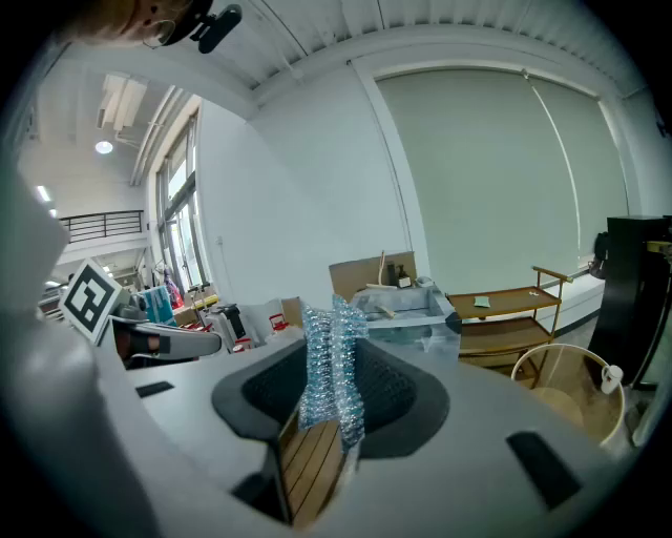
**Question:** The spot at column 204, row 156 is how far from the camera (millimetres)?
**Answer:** Roughly 1611 mm

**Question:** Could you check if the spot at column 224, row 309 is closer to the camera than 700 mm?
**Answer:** Nope

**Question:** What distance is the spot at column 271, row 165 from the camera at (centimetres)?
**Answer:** Roughly 125.2 cm

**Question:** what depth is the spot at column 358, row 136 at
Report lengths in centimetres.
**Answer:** Roughly 96.7 cm

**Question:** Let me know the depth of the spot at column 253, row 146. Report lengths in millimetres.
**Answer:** Roughly 1290 mm

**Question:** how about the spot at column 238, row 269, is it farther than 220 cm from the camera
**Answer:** Nope

